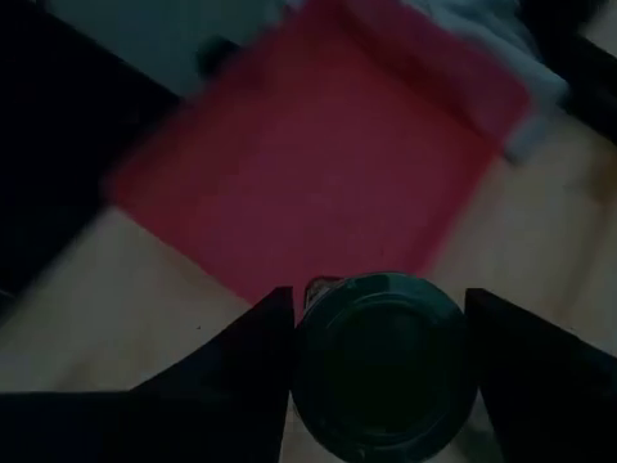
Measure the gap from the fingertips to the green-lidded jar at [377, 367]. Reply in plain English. The distance from the fingertips to the green-lidded jar at [377, 367] is 2 centimeters.
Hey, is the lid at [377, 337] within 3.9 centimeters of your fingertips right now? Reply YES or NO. YES
